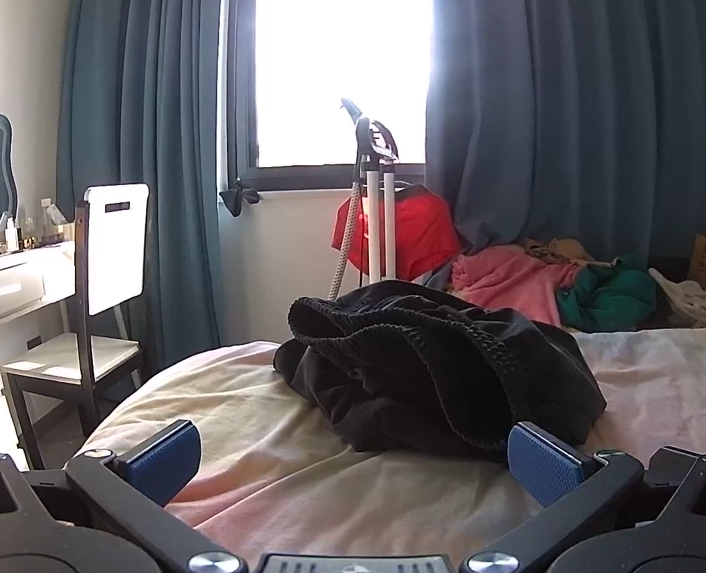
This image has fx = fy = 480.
does the spot at pixel (305, 481) exceed 0.6 metres in distance from the camera

No.

Okay, the spot at pixel (644, 218) versus the spot at pixel (99, 242): which one's closer to the camera? Answer in a sentence.

Between the spot at pixel (644, 218) and the spot at pixel (99, 242), the one that comes first in depth is the spot at pixel (99, 242).

I'd like the distance from the camera to the spot at pixel (199, 113). Answer in a sentence.

The photo places the spot at pixel (199, 113) at a depth of 1.74 metres.

